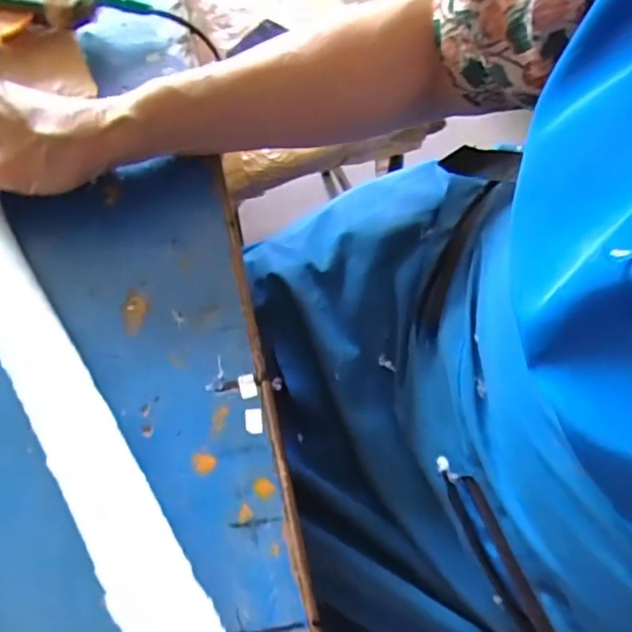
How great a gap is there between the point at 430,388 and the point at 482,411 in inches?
1.52

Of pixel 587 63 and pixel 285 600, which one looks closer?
pixel 587 63

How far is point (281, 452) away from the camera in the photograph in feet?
0.93

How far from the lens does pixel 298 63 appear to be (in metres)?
0.31

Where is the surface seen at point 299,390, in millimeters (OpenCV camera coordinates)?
(-12, 49, 375)

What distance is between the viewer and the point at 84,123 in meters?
0.29

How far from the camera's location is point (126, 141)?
0.982 feet

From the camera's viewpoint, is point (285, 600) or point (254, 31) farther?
point (254, 31)

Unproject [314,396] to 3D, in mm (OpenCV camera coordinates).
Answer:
(-2, 53, 370)

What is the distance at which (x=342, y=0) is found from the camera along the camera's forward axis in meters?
0.72

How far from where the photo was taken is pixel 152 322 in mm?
311

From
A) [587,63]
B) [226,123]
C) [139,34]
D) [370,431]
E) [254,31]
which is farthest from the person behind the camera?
[254,31]

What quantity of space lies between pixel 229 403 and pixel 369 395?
10.7cm

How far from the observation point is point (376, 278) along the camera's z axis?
0.38 m

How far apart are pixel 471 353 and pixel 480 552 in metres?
0.10

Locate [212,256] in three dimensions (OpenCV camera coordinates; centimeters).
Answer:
(-6.2, -3.6, 32.5)

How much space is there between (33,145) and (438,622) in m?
0.34

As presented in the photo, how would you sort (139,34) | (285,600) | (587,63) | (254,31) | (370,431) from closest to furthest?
1. (587,63)
2. (285,600)
3. (370,431)
4. (139,34)
5. (254,31)

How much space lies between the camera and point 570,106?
0.731 ft

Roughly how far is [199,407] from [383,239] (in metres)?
0.17

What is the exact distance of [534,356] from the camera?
20.9 centimetres

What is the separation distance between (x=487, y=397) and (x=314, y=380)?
11.7cm

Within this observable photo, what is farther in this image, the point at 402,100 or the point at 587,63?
the point at 402,100
